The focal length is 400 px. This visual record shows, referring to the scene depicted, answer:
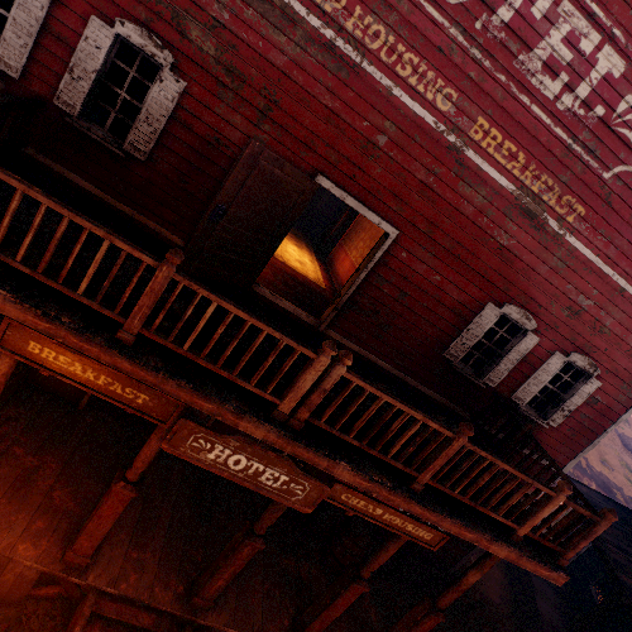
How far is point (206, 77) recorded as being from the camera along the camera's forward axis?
585 cm

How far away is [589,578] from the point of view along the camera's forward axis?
14.6m

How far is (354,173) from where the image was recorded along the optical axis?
21.9 feet

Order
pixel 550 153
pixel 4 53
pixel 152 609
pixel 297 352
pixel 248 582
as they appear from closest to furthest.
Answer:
pixel 297 352 < pixel 4 53 < pixel 152 609 < pixel 550 153 < pixel 248 582

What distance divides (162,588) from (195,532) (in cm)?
113

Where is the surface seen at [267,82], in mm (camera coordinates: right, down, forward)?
(-751, -3577, 5947)

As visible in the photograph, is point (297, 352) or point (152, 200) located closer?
point (297, 352)

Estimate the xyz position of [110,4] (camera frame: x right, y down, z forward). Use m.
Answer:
(-2.90, -4.40, 5.35)

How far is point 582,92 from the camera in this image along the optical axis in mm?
6490

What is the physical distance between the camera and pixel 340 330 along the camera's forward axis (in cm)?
791

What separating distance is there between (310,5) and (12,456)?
8.32 m

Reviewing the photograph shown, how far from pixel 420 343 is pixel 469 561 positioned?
8.12 metres

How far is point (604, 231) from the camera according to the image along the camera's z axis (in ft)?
24.9

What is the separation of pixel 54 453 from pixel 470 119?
8956mm

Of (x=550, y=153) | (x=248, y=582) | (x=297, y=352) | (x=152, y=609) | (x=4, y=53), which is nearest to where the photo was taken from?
(x=297, y=352)

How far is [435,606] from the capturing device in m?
7.33

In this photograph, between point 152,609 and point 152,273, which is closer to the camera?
point 152,273

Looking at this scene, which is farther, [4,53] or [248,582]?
[248,582]

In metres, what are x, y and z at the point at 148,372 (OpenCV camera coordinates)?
(-1.74, 0.57, 4.17)

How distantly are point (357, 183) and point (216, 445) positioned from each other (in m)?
4.63

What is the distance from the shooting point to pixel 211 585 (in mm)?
6400

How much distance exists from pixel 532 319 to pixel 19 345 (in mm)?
8343

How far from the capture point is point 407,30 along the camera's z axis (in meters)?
5.86
